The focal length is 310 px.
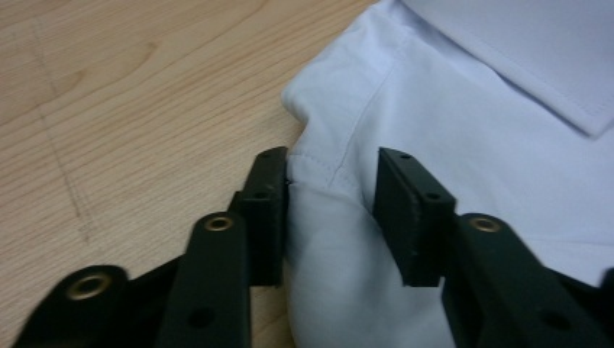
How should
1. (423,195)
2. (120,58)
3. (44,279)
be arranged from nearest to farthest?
(423,195) → (44,279) → (120,58)

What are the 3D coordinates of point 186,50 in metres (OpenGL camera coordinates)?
(-0.055, 0.057, -0.145)

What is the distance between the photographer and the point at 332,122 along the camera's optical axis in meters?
0.104

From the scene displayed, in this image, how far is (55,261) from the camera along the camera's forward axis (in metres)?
0.099

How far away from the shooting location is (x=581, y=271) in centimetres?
8.5

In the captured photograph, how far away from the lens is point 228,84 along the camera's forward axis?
0.135 m

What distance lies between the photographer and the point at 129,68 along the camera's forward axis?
0.456ft

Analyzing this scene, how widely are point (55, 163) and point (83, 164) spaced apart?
10 millimetres

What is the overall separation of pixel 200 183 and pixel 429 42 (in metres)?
0.113

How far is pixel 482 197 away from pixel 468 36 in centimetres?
7.7

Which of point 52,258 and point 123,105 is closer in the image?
point 52,258

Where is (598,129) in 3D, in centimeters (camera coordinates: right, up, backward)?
(10.1, 1.5, -10.7)

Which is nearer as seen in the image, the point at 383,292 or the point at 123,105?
the point at 383,292

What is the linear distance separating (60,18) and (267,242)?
0.167m

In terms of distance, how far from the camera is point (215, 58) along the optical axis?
0.142 m

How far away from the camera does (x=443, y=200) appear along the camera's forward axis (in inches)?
2.75

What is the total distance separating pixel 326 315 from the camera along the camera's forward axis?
0.261ft

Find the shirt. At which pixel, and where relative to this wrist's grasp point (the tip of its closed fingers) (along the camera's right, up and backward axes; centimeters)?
(471,109), offset (4.9, 2.9, 0.1)
